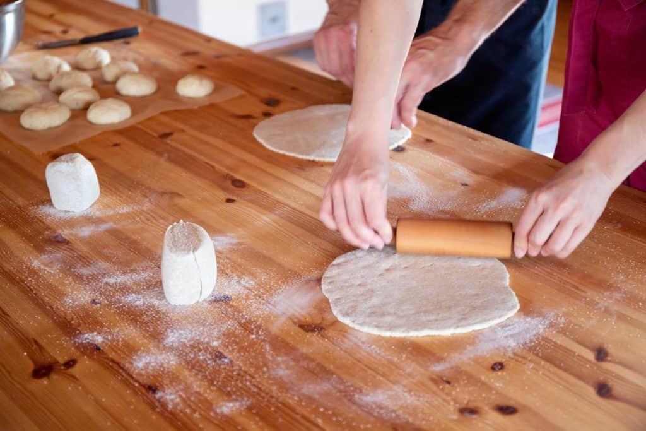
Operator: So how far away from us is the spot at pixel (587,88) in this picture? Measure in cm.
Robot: 193.1 cm
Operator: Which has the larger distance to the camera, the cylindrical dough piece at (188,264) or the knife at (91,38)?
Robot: the knife
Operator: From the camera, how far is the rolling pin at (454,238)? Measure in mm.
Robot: 1601 mm
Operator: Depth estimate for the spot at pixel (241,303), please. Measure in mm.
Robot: 1558 mm
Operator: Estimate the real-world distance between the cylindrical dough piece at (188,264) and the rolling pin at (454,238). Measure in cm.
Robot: 37.3 cm
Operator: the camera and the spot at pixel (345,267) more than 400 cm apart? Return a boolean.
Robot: false
